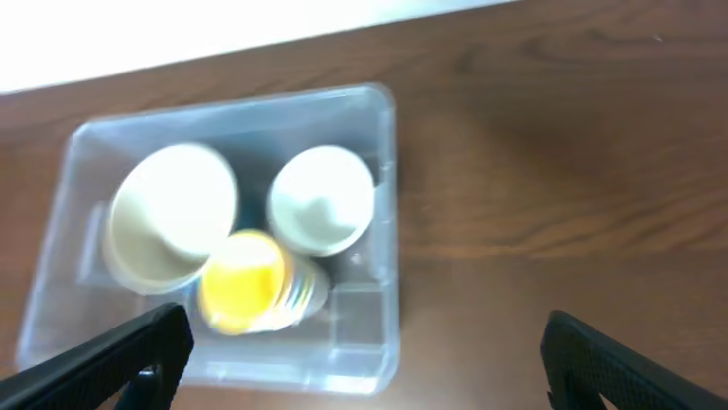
From the fingertips, how would one move along the gripper's axes to arrive at the container at [334, 353]? (in m) Just the number. Use signs: + is right and down and forward.
=> (-0.032, 0.266, 0.246)
Advance the TCP 0.5 metres along its approach direction: would it remain short of the white cup at [320, 206]? Answer yes or no.
=> No
The white cup at [320, 206], left of the hand or right of it?
=> left
